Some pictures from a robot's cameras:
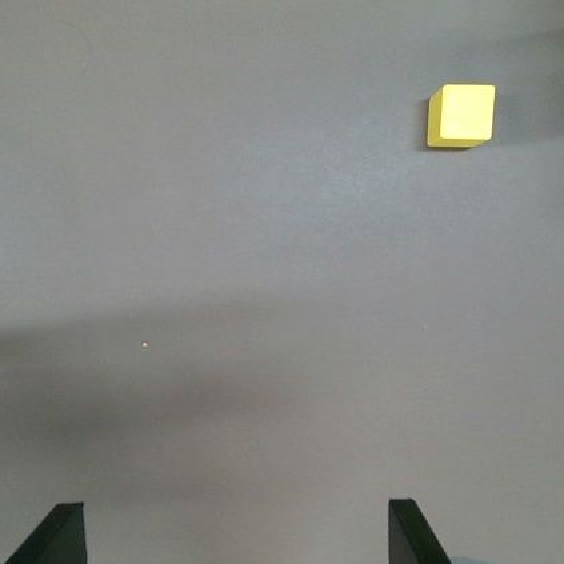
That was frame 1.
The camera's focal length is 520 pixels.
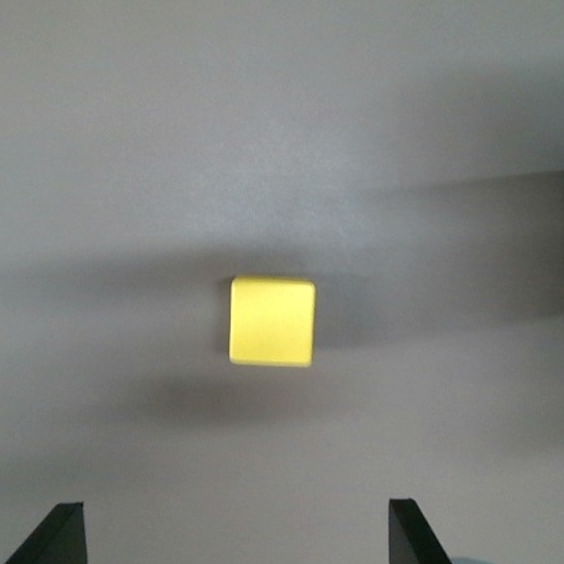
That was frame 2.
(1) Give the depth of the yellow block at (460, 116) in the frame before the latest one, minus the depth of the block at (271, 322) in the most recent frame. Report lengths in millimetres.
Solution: 180
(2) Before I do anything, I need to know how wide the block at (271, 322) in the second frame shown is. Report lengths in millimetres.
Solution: 51
